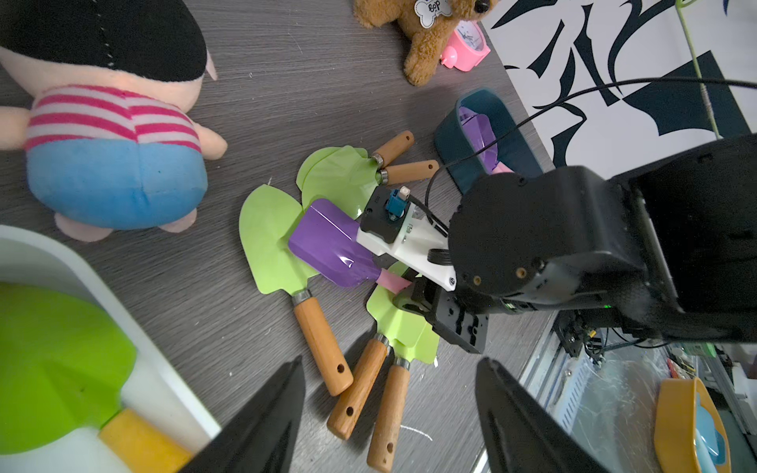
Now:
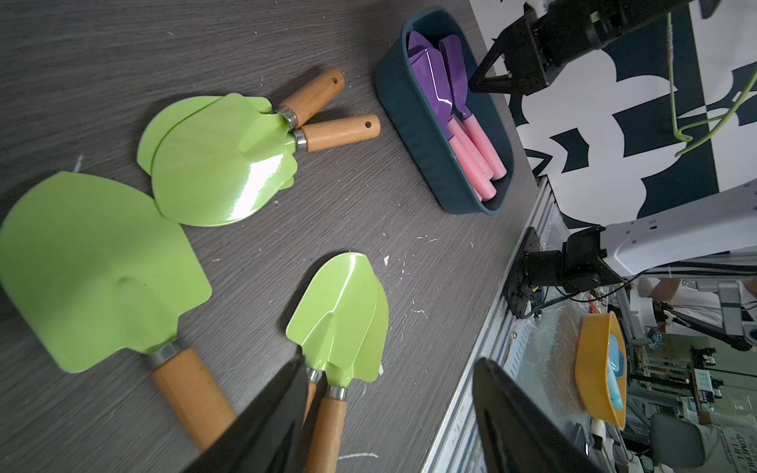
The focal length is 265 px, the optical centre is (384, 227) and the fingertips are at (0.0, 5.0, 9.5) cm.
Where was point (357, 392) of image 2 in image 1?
[417, 374]
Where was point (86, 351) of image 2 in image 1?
[267, 284]
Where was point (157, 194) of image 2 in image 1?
[303, 202]
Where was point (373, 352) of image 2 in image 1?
[430, 343]
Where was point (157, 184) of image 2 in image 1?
[304, 196]
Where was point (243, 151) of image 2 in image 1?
[351, 179]
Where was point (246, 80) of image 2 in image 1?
[352, 139]
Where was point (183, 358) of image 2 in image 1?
[312, 300]
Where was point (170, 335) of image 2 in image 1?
[304, 287]
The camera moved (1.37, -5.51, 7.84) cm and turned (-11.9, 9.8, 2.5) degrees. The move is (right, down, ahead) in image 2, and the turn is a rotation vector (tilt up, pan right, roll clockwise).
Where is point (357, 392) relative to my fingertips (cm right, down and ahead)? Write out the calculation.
Match in image 1: (417, 374)
Lens distortion: small
Without the rotation = (417, 374) rotated by (11.9, -9.8, -2.5) degrees = (375, 307)
Parallax in y = 307 − 392 = -85 px
Pixels from centre = 307 − 227 = 80 px
Depth = (focal length × move down − pixels from centre × move ahead) ÷ parallax = (265 × (-5.51) − 80 × 7.84) ÷ (-85) = (-1460.15 − 627.2) ÷ (-85) = -2087.35 ÷ (-85) = 24.6 cm
Right of the camera ≈ -2.6 cm
Down from the camera ≈ 14.4 cm
From the fingertips = (right, down, depth) − fingertips = (-2.6, 14.4, 24.6) − (0.0, 5.0, 9.5) = (-2.6, 9.4, 15.1) cm
Between the fingers? no
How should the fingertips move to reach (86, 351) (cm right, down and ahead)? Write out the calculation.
Match in image 1: (267, 284)
Lens distortion: small
Without the rotation = (267, 284) rotated by (11.9, -9.8, -2.5) degrees = (213, 237)
Parallax in x = 213 − 86 = 127 px
Pixels from centre = 213 − 384 = -171 px
Depth = (focal length × move right − pixels from centre × move ahead) ÷ parallax = (265 × 1.37 − (-171) × 7.84) ÷ 127 = (363.05 − (-1340.64)) ÷ 127 = 1703.69 ÷ 127 = 13.4 cm
Right of the camera ≈ -15.1 cm
Down from the camera ≈ 5.9 cm
From the fingertips = (right, down, depth) − fingertips = (-15.1, 5.9, 13.4) − (0.0, 5.0, 9.5) = (-15.1, 0.9, 3.9) cm
Between the fingers? no
